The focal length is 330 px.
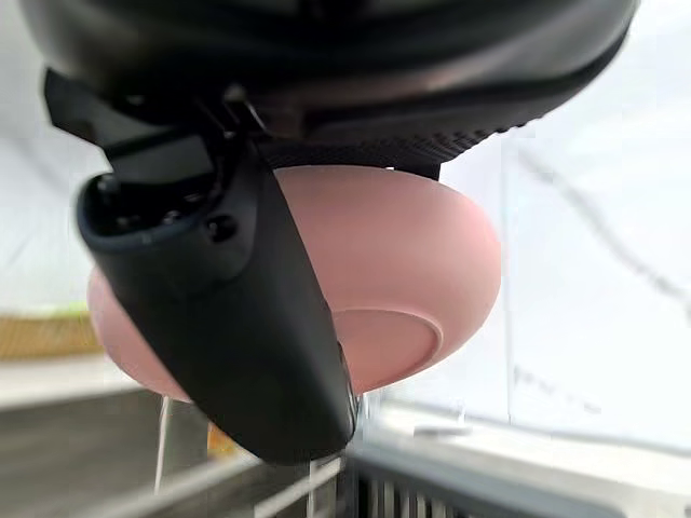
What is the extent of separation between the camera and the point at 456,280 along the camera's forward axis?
0.343ft

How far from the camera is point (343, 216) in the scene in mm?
88

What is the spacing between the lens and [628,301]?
302 mm

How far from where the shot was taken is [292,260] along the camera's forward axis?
0.062 meters

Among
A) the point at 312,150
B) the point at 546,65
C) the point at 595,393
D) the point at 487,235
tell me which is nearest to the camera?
the point at 546,65

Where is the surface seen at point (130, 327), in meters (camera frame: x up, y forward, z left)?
(-0.020, 0.104, 0.070)

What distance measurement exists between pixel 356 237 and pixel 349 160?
21 millimetres

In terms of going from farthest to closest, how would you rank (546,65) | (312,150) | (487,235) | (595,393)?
(595,393) > (487,235) > (312,150) > (546,65)

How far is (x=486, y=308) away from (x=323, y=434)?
0.243 feet

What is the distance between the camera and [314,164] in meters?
0.088

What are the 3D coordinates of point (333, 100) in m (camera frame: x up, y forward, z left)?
(0.023, 0.047, 0.002)

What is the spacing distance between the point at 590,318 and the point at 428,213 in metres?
0.315

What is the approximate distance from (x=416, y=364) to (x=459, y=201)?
78 mm

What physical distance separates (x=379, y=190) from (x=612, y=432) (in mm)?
355

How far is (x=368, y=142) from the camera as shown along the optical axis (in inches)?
2.94

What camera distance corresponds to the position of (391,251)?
0.308 ft

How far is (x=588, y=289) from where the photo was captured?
322 mm

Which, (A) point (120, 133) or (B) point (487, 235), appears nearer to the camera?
(A) point (120, 133)

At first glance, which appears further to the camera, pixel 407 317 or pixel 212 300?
pixel 407 317

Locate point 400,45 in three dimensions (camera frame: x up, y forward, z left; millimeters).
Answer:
(27, 41, -6)

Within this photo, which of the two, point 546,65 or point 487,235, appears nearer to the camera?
point 546,65

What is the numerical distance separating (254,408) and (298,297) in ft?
0.091

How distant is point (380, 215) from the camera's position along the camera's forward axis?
0.090 meters
